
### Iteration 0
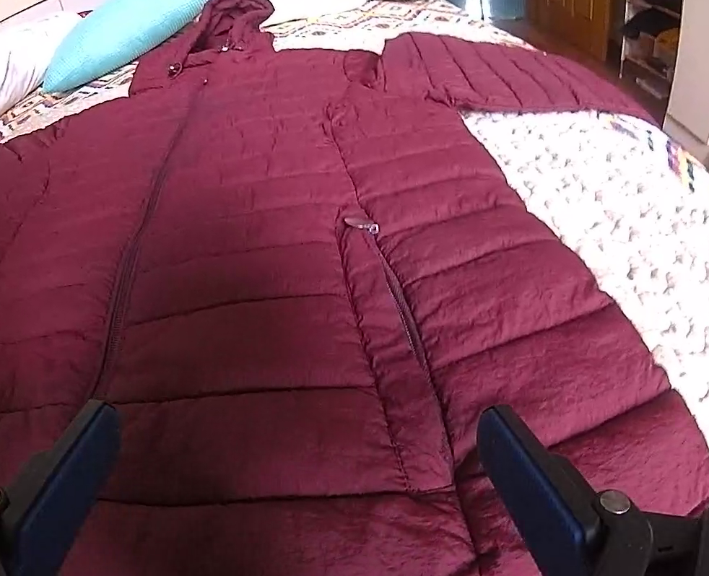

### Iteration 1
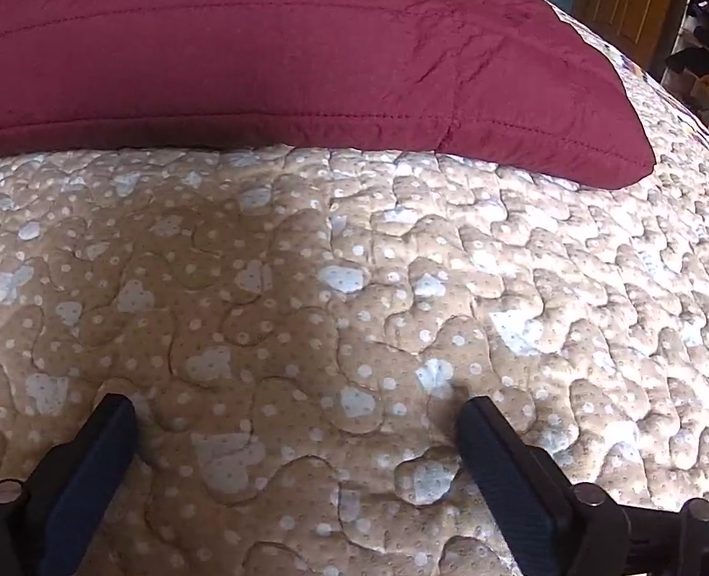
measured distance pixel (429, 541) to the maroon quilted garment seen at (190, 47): 167 mm.
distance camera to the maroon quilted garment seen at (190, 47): 131 mm.
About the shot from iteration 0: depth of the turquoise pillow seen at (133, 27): 700 mm.
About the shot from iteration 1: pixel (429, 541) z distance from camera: 93 mm.
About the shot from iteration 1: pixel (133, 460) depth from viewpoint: 95 mm.
